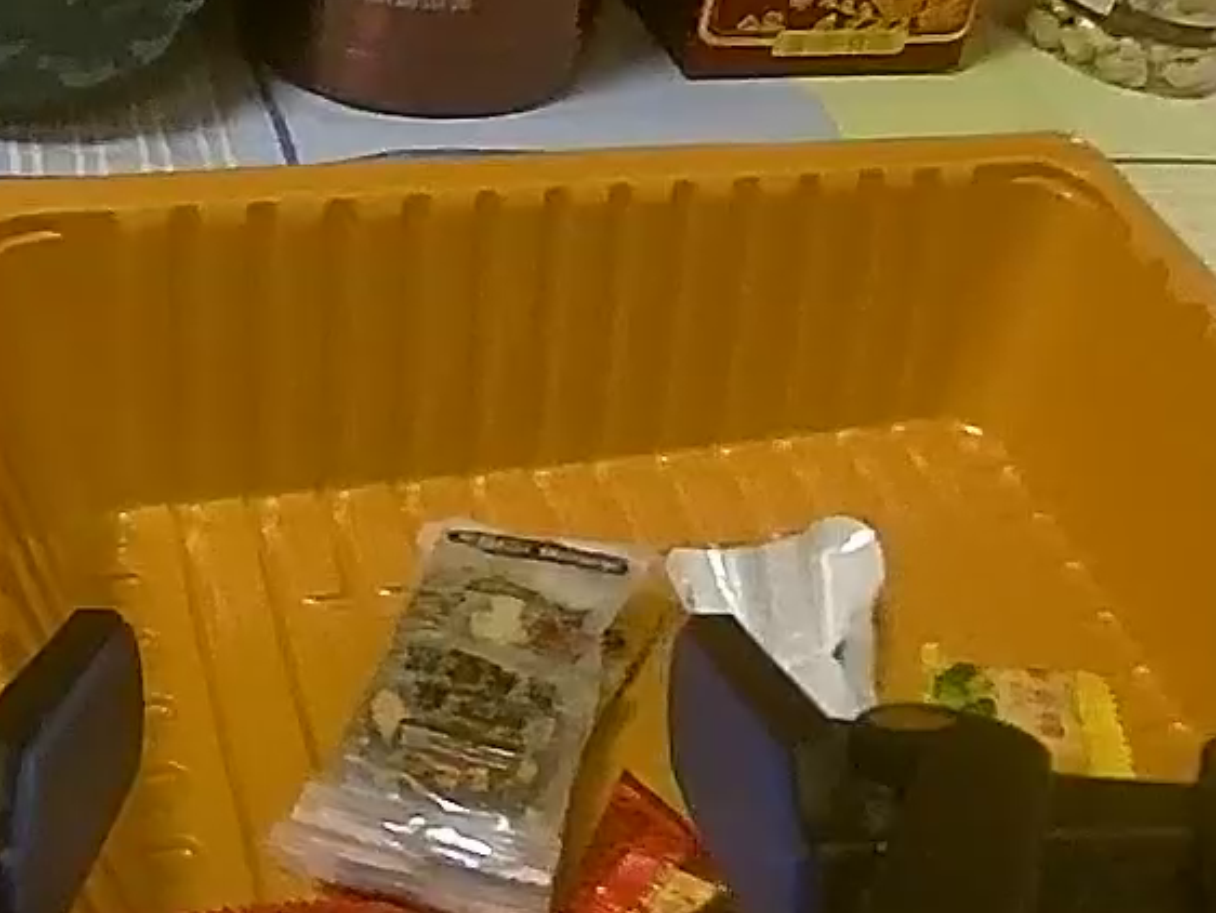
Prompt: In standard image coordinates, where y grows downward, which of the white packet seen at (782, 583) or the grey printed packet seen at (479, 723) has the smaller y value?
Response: the white packet

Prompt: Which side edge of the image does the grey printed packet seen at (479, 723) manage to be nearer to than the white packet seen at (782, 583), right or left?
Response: left

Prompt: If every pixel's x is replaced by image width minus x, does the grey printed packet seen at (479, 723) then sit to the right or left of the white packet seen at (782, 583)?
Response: right

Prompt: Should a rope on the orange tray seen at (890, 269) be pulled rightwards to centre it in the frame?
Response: no

